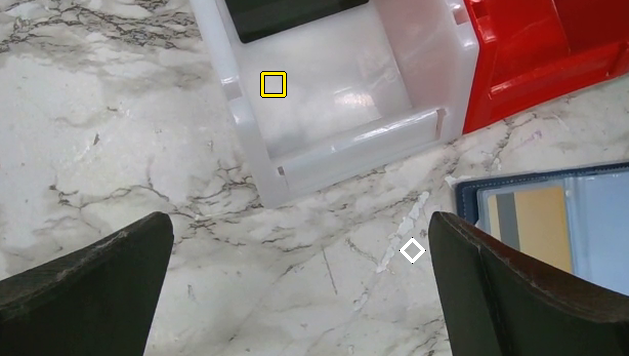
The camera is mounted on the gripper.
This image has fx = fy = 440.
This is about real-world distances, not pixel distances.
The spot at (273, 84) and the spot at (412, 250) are 5.3 inches apart.
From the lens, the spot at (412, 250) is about 11.1 inches away.
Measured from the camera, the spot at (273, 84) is 10.5 inches away.
